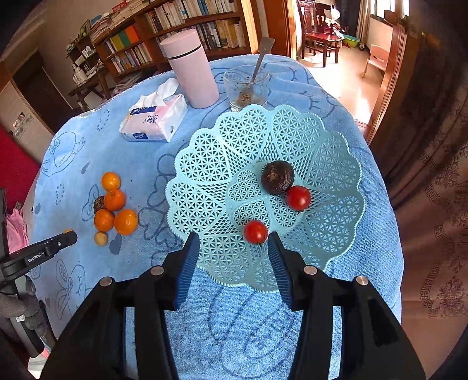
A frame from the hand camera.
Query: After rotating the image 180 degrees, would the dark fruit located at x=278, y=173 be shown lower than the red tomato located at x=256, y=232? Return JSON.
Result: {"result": "yes"}
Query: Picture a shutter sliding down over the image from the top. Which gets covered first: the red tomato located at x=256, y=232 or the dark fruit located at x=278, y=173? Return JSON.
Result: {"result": "the dark fruit"}
